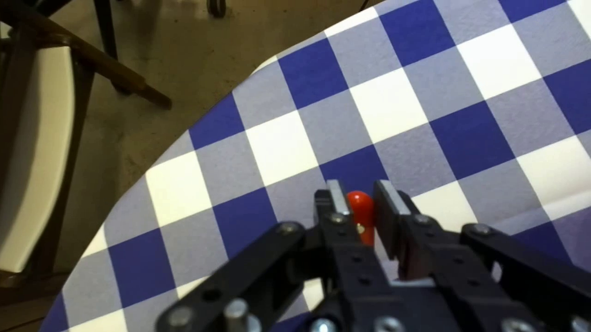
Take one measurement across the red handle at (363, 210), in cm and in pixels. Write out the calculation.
Actual size ≈ 2.6 cm
Edges: (357, 191), (374, 243)
Size in pixels = √((374 − 357)² + (243 − 191)²) = 55 px
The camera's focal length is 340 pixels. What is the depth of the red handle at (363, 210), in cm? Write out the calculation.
Distance = focal length × actual size ÷ size in pixels = 340 × 2.6 ÷ 55 = 16.1 cm
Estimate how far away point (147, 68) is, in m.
1.08
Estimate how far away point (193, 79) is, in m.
1.05
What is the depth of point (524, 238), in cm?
21.3
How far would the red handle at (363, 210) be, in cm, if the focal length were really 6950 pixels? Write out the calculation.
Distance = focal length × actual size ÷ size in pixels = 6950 × 2.6 ÷ 55 = 328.5 cm
